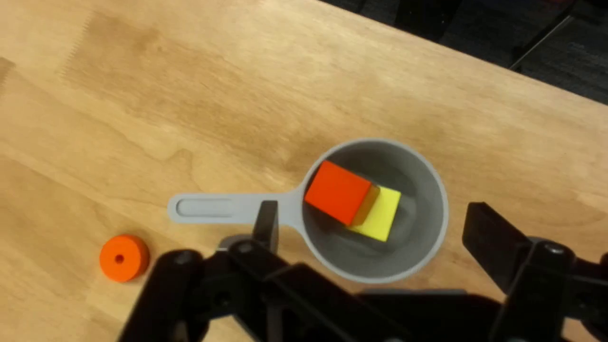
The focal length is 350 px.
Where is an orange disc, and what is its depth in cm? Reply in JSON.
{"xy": [123, 255], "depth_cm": 26.9}
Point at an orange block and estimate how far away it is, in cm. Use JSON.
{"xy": [340, 194], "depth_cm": 19.9}
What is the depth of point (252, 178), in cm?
27.2
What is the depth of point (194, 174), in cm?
27.8
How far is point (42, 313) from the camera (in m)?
0.284
